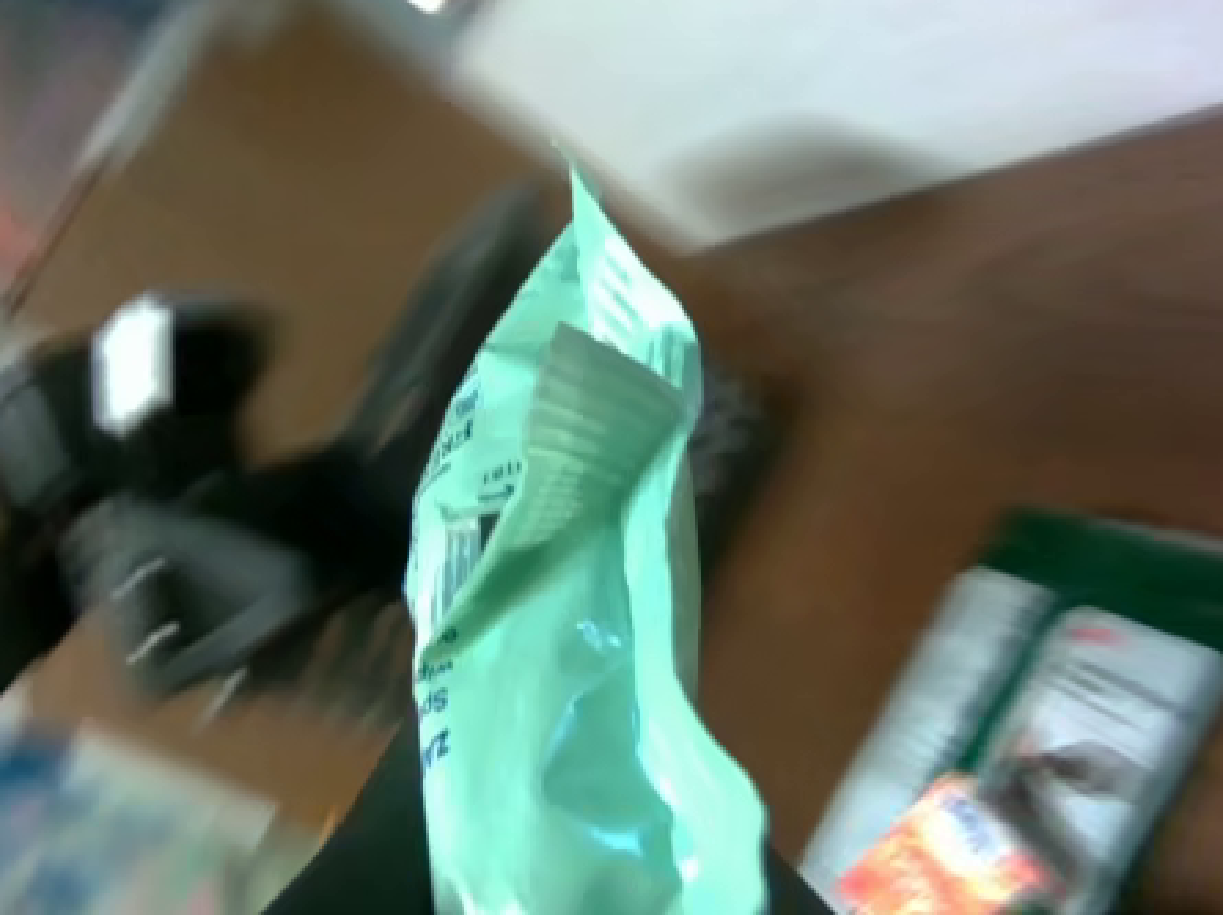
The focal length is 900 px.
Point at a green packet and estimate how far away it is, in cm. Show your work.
Position in the image: (1092, 638)
Edges: (917, 653), (1171, 794)
Size in pixels = √((1171 - 917)² + (794 - 653)²) = 291 px
True size ≈ 13.1 cm
Distance from the camera = focal length × true size / size in pixels = 900 × 13.1 / 291 = 40.5 cm
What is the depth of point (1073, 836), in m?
0.341
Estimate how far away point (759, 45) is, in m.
0.659
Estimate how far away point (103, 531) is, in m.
0.275
